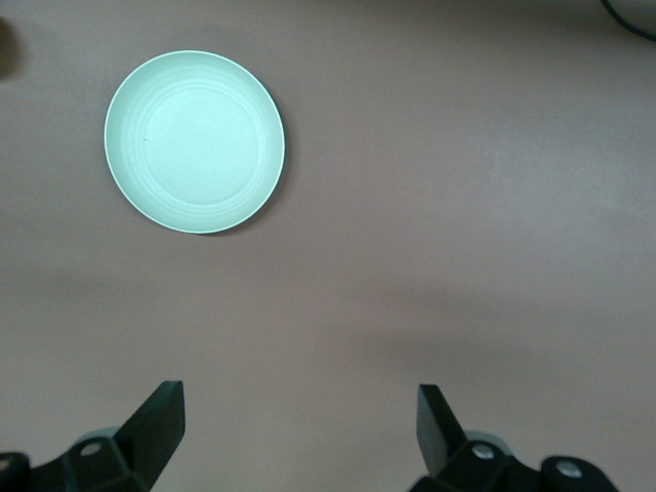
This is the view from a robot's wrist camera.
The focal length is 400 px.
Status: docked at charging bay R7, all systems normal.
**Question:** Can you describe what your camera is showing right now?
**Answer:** A pale mint-green plate sits toward the upper left of a plain, light greyish surface. Two black gripper fingers reach in from the bottom edge, and a bit of dark cable shows in the top right corner. The rest of the surface is mostly clear.

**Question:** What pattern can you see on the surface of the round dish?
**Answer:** Faint concentric rings

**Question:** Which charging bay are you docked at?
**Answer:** I'm docked at charging bay R7.

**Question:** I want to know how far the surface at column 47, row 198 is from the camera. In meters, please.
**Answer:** about 0.531 m

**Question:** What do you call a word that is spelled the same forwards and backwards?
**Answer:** A word that reads the same in both directions is called a palindrome.

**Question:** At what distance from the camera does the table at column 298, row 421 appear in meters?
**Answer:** about 0.597 m

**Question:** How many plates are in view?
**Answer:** One

